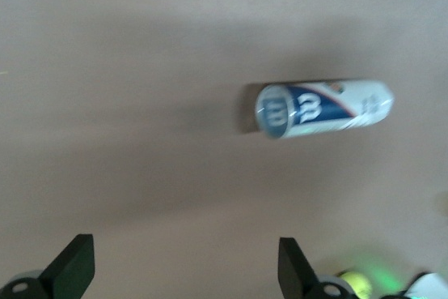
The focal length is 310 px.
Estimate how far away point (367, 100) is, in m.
0.476
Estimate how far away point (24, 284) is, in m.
0.106
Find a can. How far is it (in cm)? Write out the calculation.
Location: (299, 108)
Opposite edges: (322, 81), (326, 131)
Apparent size = sqrt((326 - 322)**2 + (131 - 81)**2) = 50 px
Actual size ~ 7.4 cm
Depth = focal length * actual size / apparent size = 310 * 7.4 / 50 = 45.9 cm
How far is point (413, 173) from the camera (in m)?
0.721
